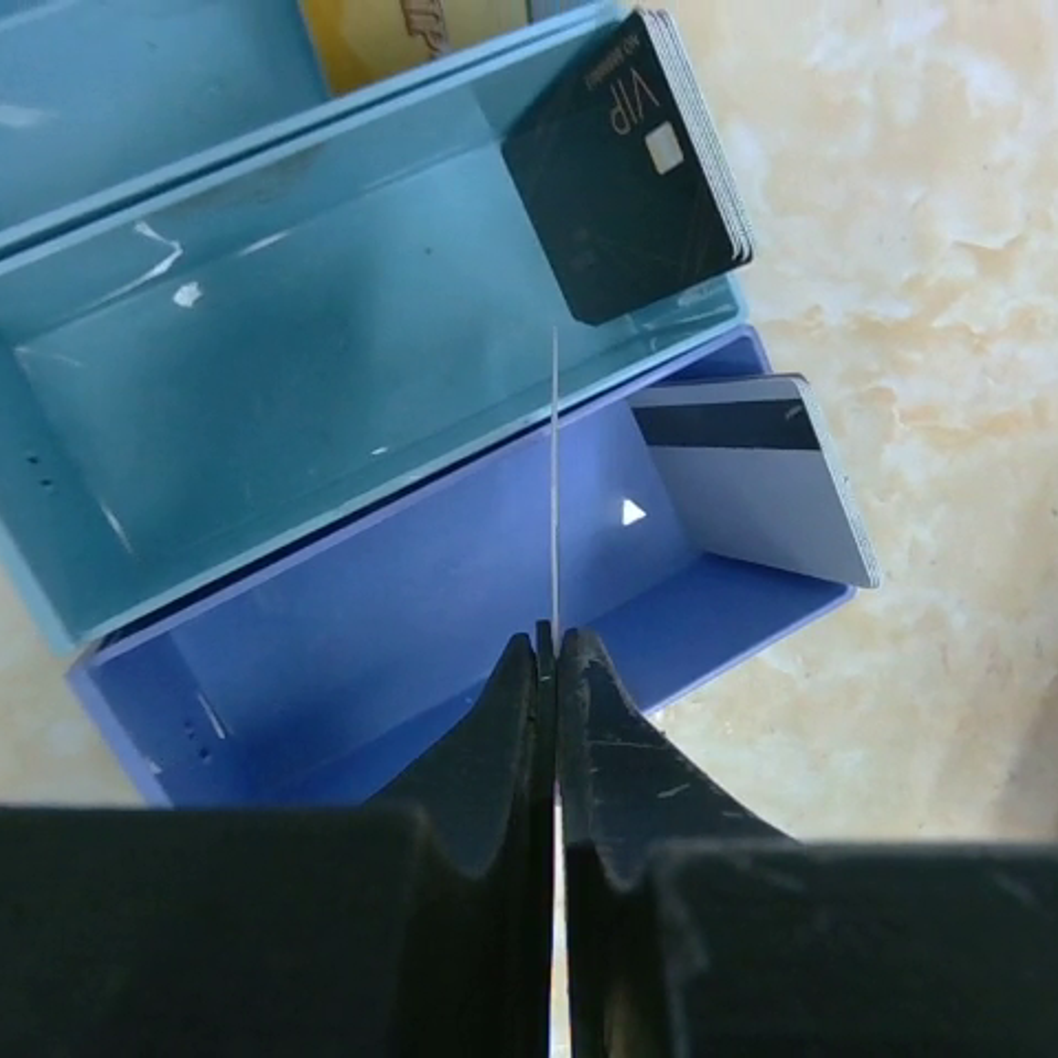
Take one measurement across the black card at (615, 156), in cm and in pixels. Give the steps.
Physical size: about 5.8 cm
Edges: (577, 61), (671, 297)
Size in pixels = sqrt((671 - 577)^2 + (297 - 61)^2) = 254 px
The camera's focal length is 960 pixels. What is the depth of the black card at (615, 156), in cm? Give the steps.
Depth = focal length * physical size / size in pixels = 960 * 5.8 / 254 = 21.9 cm
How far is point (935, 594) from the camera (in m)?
0.33
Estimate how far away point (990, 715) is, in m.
0.34
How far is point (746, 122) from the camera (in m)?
0.29
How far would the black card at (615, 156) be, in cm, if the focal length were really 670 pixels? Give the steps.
Depth = focal length * physical size / size in pixels = 670 * 5.8 / 254 = 15.3 cm
